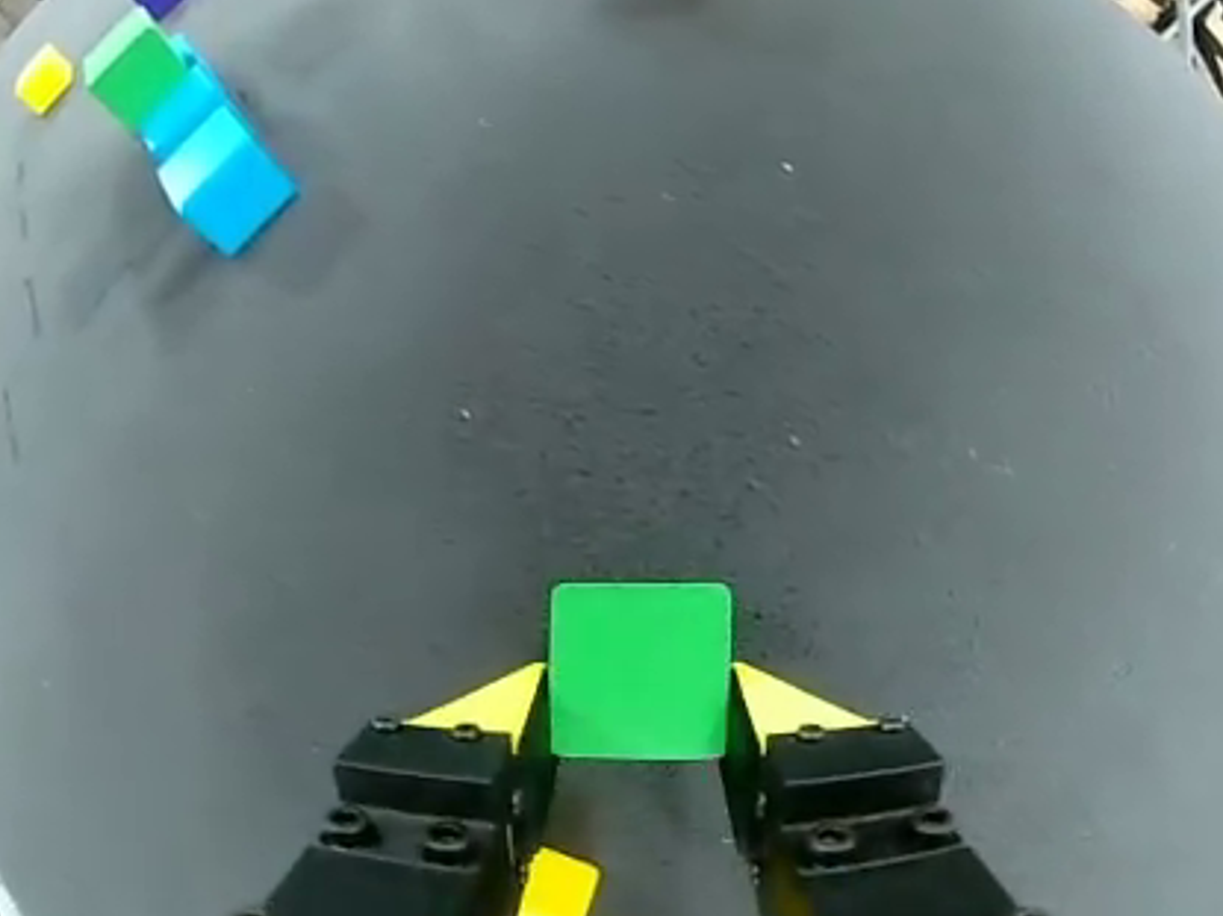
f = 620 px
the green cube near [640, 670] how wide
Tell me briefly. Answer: The green cube near [640, 670] measures 2.9 centimetres across.
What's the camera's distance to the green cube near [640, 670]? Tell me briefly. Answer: The range from the camera to the green cube near [640, 670] is 9.2 centimetres.
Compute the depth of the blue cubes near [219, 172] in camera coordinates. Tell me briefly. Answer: The depth of the blue cubes near [219, 172] is 13.4 centimetres.
